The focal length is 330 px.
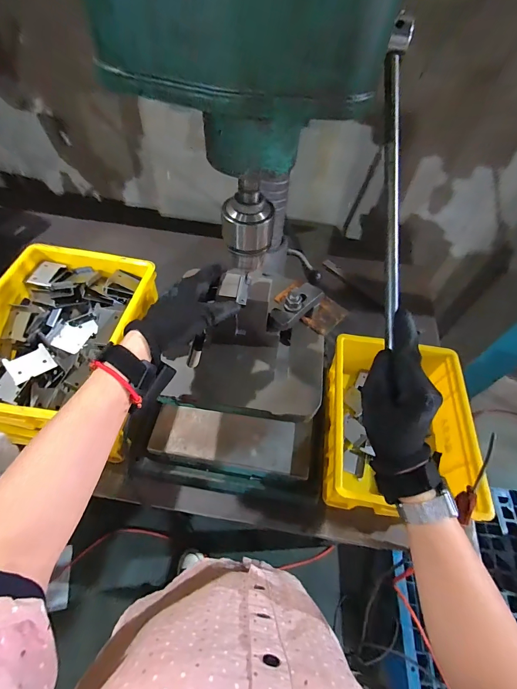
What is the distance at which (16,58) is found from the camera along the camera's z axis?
1033 millimetres

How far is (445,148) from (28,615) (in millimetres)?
1362

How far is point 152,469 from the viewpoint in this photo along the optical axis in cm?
62.3

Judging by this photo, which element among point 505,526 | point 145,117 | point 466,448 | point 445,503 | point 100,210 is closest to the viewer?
point 445,503

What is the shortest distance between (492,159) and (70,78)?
1344 mm

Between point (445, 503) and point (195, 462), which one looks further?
point (195, 462)

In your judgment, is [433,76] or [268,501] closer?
[268,501]

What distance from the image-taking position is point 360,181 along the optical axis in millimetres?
1146

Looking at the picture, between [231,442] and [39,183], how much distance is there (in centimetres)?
145.5

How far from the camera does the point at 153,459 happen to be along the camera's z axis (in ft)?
2.043

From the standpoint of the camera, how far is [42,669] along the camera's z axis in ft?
0.719

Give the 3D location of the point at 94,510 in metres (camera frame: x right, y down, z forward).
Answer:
(-0.588, 0.597, 1.174)

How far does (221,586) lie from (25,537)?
0.244 m

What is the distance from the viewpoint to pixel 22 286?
2.064 ft

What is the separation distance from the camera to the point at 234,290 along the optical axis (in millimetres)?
429

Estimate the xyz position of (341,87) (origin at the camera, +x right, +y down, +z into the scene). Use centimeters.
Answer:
(4.5, -14.0, 17.8)

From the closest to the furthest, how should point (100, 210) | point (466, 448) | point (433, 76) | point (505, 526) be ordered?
point (466, 448) → point (433, 76) → point (505, 526) → point (100, 210)

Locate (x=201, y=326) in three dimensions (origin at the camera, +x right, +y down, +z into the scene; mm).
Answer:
(-66, -21, 380)

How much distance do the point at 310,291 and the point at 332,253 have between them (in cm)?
92.5

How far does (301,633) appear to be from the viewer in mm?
298

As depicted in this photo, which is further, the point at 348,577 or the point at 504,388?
the point at 504,388

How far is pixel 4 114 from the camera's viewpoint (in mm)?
1177

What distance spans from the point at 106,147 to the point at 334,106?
1.373 meters
